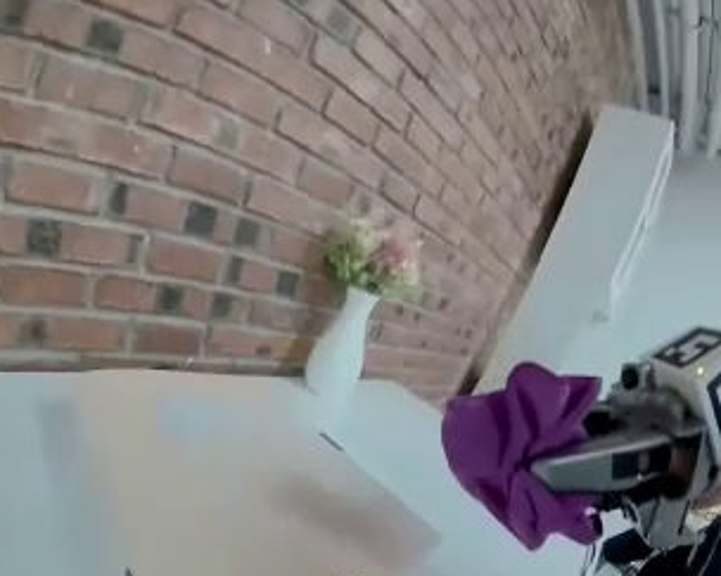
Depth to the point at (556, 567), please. About 37.2 cm.
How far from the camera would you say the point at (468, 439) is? It's roughly 22.6 cm from the lens.
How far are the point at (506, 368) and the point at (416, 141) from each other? Estimated: 92.3 cm.
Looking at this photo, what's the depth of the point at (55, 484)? I'd estimate 22.5 cm.
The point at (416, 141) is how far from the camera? It's roughly 77.4 cm from the lens.
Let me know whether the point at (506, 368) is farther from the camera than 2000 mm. no
